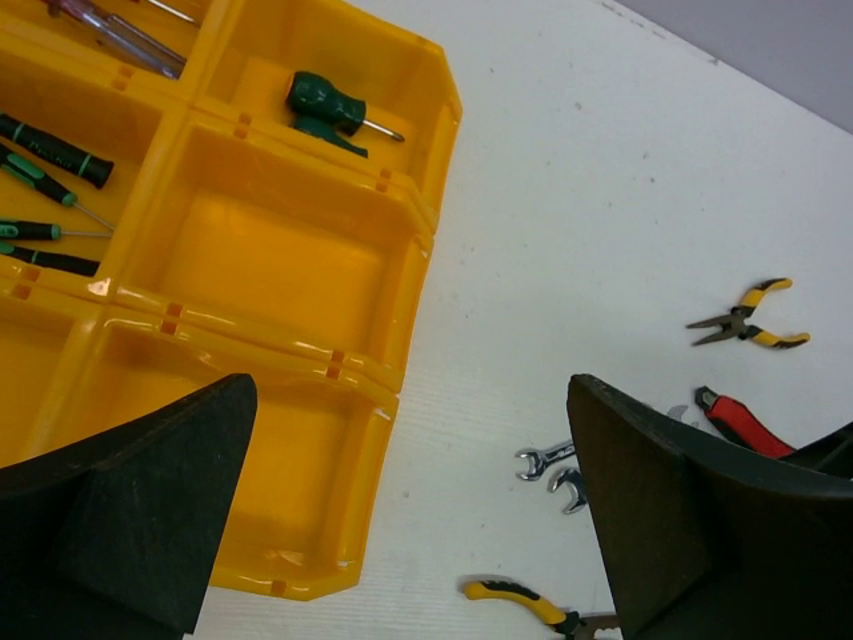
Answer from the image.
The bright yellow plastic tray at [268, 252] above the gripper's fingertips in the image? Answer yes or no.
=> yes
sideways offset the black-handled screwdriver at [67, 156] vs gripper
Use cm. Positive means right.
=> -20.9
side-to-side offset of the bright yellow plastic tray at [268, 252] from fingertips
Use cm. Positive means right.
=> -10.7
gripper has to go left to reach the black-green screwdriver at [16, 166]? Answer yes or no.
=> yes
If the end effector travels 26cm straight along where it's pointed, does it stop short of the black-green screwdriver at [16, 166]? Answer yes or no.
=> no
